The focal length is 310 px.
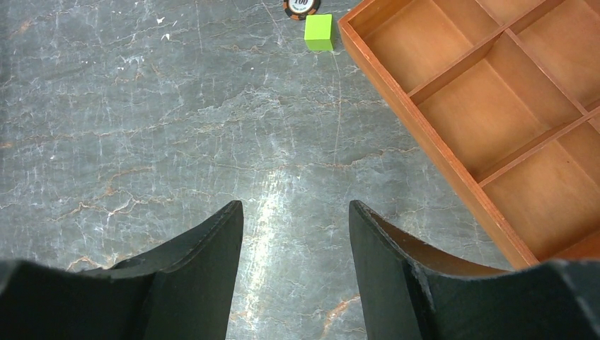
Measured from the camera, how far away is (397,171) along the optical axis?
280 millimetres

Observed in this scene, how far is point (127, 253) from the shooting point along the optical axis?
1.155 feet

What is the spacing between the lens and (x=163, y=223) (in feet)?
1.12

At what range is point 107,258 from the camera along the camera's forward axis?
1.179 ft

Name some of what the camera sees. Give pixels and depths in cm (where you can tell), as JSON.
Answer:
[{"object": "green cube", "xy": [319, 32], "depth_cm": 28.5}, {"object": "loose chip", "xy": [301, 6]}]

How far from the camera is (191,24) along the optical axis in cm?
35.4

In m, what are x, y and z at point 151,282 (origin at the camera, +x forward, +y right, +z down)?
(0.057, -0.027, 0.021)

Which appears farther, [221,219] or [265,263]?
[265,263]

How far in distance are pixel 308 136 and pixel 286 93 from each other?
51 mm

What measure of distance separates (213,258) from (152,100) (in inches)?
12.64

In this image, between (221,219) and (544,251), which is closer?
(221,219)

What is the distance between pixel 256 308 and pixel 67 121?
1.114 feet

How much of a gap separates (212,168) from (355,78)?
0.574ft

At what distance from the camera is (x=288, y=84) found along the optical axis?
31.5cm

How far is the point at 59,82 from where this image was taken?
1.324 feet

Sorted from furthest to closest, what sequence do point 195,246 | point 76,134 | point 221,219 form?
point 76,134, point 221,219, point 195,246

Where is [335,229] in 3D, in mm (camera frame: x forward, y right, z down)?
(290, 35, 56)

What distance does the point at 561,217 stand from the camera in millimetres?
242
